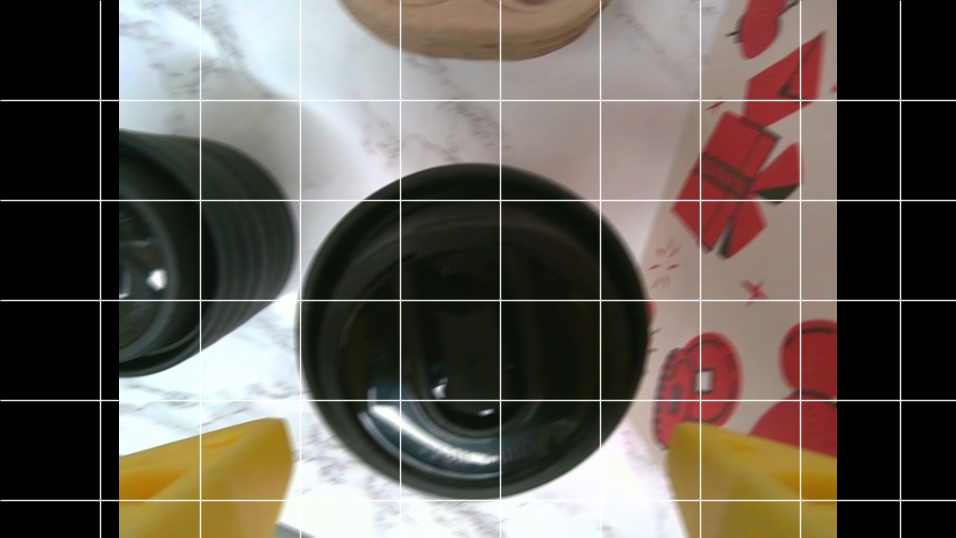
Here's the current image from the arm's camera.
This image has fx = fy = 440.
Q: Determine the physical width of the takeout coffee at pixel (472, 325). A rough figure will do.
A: Just about 0.08 meters.
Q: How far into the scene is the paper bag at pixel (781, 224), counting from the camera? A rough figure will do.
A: Depth: 0.14 meters.
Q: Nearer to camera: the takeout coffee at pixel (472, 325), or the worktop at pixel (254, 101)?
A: The takeout coffee is nearer.
